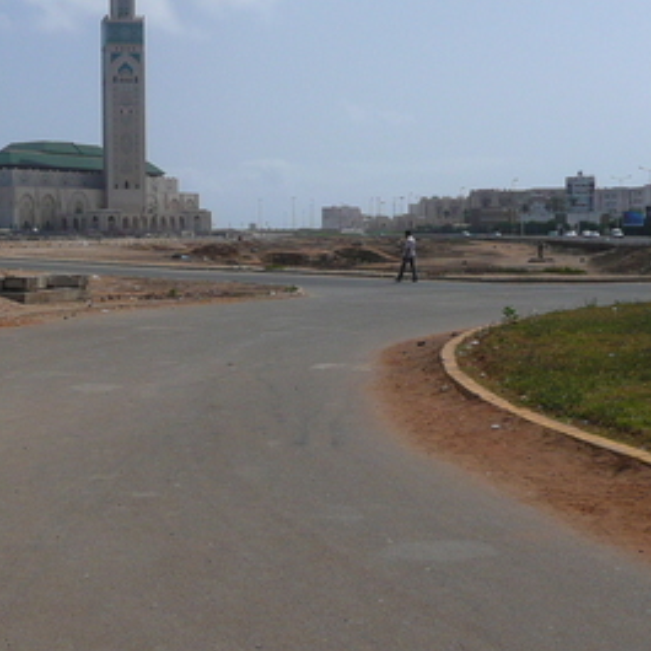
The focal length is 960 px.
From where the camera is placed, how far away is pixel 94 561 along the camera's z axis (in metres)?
5.70

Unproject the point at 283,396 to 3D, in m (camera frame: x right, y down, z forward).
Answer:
(-0.49, 0.79, 11.06)

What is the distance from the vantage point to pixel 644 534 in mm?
6510

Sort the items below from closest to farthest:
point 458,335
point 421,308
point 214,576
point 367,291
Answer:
point 214,576 → point 458,335 → point 421,308 → point 367,291

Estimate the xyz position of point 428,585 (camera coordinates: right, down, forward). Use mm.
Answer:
(532, 1379, 5517)

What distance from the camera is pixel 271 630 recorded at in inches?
191

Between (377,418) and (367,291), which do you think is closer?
(377,418)

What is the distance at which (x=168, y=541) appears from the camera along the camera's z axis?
610cm

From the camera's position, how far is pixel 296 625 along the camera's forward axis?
16.2ft

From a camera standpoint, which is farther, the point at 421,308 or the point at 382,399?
the point at 421,308

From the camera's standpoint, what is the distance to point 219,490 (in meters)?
7.29

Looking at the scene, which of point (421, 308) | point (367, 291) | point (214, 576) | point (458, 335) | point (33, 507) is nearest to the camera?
point (214, 576)

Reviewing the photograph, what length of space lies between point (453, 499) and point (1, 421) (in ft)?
15.8

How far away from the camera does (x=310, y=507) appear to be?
6.93 metres

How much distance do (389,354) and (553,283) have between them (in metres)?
15.5

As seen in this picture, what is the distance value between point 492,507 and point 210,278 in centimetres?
2654

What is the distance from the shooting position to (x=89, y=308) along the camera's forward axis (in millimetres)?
21405

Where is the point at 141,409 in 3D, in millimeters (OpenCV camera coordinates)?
(-1969, 891, 10282)

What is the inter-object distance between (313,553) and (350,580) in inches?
18.0

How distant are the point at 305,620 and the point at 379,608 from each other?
0.42 meters

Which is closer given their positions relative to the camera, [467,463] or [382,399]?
[467,463]

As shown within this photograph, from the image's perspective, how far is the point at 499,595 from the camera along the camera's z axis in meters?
5.42

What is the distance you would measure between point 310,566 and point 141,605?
107cm
